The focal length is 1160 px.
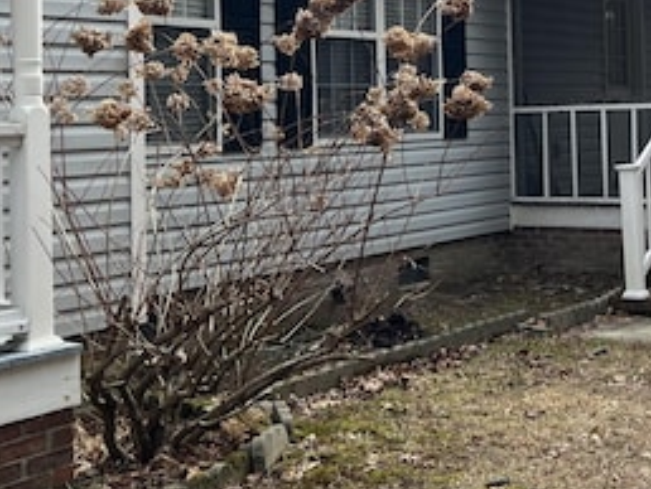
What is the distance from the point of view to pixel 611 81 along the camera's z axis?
11198 mm

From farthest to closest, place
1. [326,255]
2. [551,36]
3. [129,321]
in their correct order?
[551,36] > [326,255] > [129,321]

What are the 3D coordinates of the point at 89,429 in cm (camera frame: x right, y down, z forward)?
(-104, 82, 552)

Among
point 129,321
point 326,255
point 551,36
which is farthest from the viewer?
point 551,36

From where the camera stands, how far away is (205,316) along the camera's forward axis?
193 inches

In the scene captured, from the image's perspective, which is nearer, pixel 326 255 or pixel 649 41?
pixel 326 255

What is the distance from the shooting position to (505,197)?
10.3 m

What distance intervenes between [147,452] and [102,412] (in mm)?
253

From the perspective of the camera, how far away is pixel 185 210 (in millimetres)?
7387

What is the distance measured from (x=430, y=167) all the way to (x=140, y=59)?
133 inches

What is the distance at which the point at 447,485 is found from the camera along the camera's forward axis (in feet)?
15.8

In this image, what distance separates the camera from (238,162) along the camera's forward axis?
7.69 meters

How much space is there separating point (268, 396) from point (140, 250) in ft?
3.24

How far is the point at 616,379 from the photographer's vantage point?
6.54 meters

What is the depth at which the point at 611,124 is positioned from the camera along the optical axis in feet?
33.3

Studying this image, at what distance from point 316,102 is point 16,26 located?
397 cm

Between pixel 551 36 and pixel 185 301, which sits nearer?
pixel 185 301

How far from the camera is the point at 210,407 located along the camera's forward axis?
17.1 feet

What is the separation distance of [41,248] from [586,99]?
7432 millimetres

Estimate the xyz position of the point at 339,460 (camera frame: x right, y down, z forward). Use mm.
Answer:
(71, 925, 5204)

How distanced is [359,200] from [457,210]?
1.54 metres

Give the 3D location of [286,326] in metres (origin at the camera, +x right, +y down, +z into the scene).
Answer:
(-0.24, 0.51, 7.58)
